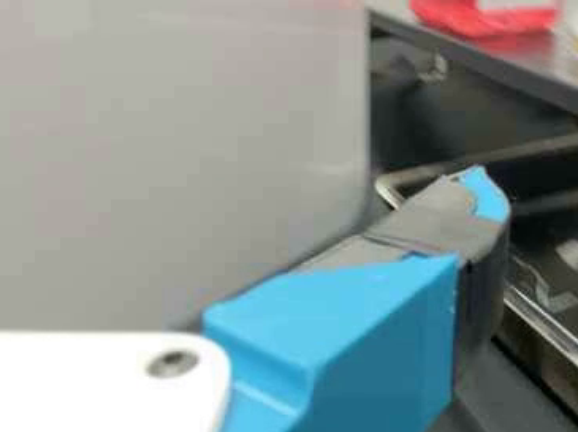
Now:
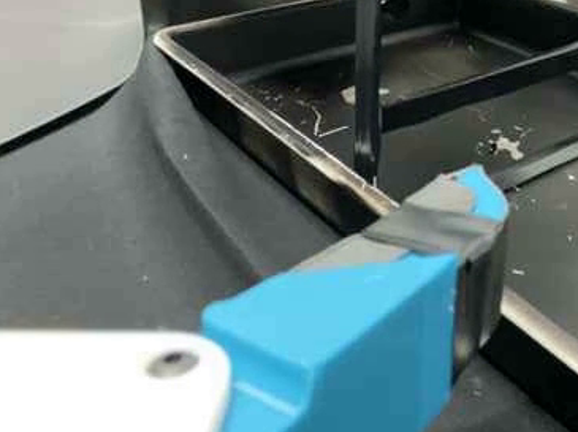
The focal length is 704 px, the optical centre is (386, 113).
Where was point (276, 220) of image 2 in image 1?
[522, 416]
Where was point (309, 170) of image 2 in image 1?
[566, 366]
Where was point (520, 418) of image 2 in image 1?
out of view
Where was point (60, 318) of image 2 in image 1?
out of view
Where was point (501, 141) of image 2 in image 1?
out of view
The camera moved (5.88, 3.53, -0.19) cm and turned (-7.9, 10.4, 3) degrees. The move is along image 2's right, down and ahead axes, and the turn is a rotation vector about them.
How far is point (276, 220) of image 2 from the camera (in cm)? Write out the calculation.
Same point in image 1: (522, 416)
Lens distortion: small
Corrected for the turn = (522, 416) rotated by (7.9, -10.4, -3) degrees = (401, 298)
Disparity in x = 401 - 276 = 125 px
Pixels from centre = 401 - 386 = 15 px
Depth = (focal length * move right - pixels from centre * move ahead) / disparity = (704 * 5.88 - 15 * (-0.19)) / 125 = (4139.52 - (-2.85)) / 125 = 4142.37 / 125 = 33.1 cm
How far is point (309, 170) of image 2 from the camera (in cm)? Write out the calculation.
Same point in image 1: (566, 366)
Lens distortion: small
Corrected for the turn = (566, 366) rotated by (7.9, -10.4, -3) degrees = (440, 249)
Disparity in x = 440 - 309 = 131 px
Pixels from centre = 440 - 386 = 54 px
Depth = (focal length * move right - pixels from centre * move ahead) / disparity = (704 * 5.88 - 54 * (-0.19)) / 131 = (4139.52 - (-10.26)) / 131 = 4149.78 / 131 = 31.7 cm
